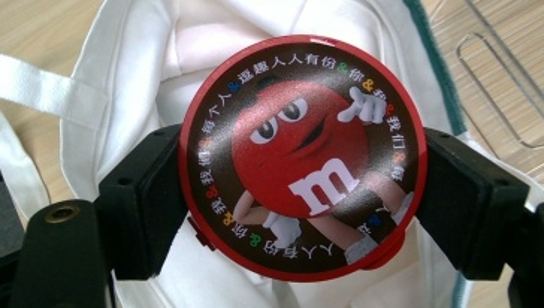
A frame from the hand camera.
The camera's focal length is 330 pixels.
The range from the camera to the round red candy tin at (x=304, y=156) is 8.7 centimetres.
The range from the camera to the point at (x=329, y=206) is 8.6 centimetres.
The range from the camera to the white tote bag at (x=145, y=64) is 23.2 centimetres.
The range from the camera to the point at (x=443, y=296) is 15.3 centimetres.
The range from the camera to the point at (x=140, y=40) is 23.2 centimetres.
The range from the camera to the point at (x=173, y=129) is 9.8 centimetres.
